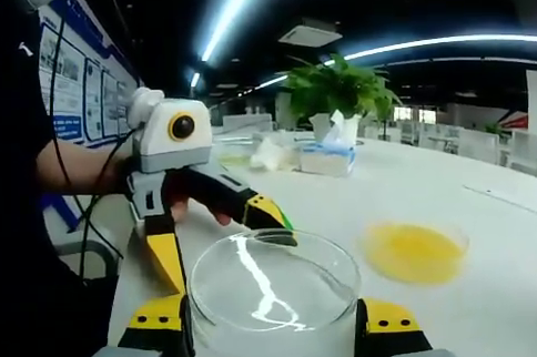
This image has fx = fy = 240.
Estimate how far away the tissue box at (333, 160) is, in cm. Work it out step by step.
Physical span ≈ 10.9 cm
Edge pixels: (299, 156), (353, 163)
Apparent span = √((353 − 299)² + (163 − 156)²) = 54 px
Distance from the camera = focal length × physical span ÷ apparent span = 240 × 10.9 ÷ 54 = 48.4 cm
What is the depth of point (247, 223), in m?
0.21
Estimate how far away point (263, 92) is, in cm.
537.6
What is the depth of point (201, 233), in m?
0.23
